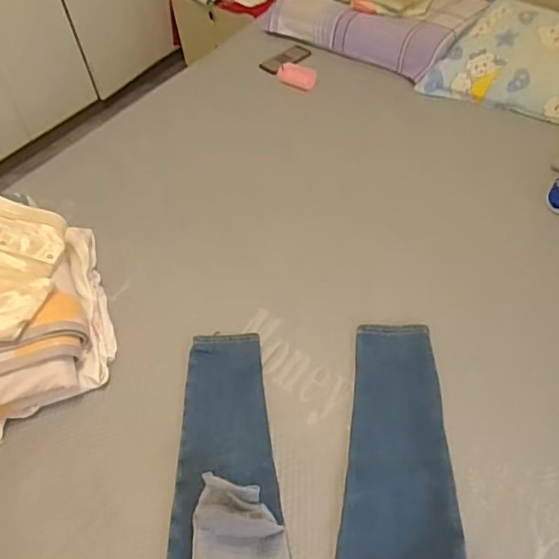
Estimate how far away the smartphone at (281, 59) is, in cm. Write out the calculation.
Opposite edges: (263, 70), (307, 48)
Real size parallel to the image plane ≈ 15.1 cm
Apparent size = √((307 − 263)² + (70 − 48)²) = 49 px
Focal length ≈ 560 px
Distance = focal length × real size ÷ apparent size = 560 × 15.1 ÷ 49 = 172.6 cm
